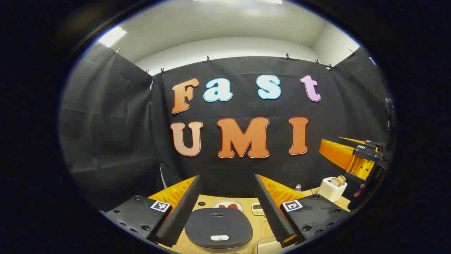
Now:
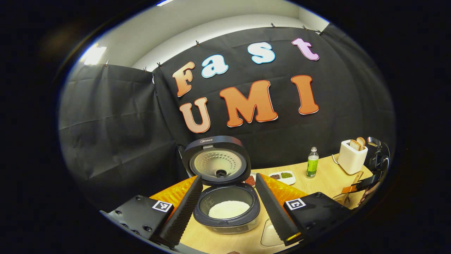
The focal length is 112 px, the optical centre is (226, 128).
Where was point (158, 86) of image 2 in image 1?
[154, 95]
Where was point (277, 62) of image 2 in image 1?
[281, 100]
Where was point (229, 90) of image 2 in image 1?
[228, 121]
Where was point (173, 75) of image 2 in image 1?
[173, 88]
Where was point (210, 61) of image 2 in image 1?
[216, 84]
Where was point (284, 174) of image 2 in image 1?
hidden
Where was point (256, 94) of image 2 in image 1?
[254, 130]
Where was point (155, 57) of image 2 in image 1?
[161, 61]
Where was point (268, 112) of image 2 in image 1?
[261, 150]
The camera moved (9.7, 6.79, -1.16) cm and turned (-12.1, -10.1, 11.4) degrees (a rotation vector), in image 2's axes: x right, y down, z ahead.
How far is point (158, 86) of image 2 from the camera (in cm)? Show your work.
Match in image 1: (154, 95)
Lens distortion: too large to triangulate
Estimated depth: about 104.0 cm
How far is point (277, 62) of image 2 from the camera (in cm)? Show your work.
Match in image 1: (281, 100)
Lens distortion: too large to triangulate
Estimated depth: about 59.0 cm
